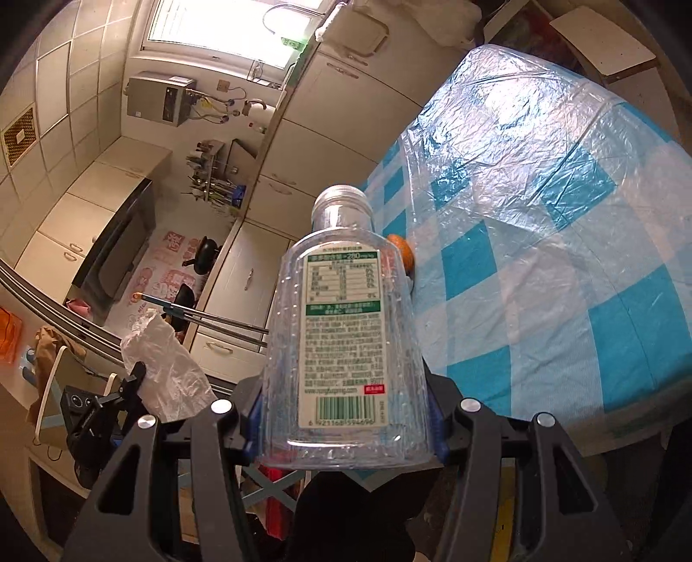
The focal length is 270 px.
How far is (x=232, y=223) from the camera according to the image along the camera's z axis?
2.041 metres

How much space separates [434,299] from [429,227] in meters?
0.086

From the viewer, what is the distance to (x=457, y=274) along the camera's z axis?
199mm

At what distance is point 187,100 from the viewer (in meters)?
1.248

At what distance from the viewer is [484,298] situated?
164mm

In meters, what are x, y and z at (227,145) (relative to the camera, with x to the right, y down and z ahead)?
(-0.888, -1.077, 1.645)

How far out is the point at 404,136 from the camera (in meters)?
0.409

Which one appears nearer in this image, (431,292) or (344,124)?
(431,292)

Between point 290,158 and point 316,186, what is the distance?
0.221 metres

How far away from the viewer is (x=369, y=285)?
0.322 feet

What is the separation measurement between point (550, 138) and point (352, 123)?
1119 millimetres

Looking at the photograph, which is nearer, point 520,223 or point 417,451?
point 417,451

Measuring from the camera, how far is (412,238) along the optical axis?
11.08 inches

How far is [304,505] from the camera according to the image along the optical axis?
0.300m

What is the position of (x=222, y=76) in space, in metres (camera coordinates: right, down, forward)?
(-0.819, -1.416, 1.199)

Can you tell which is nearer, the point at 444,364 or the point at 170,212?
the point at 444,364

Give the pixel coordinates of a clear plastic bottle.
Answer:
(346, 329)

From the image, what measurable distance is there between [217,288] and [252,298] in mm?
201
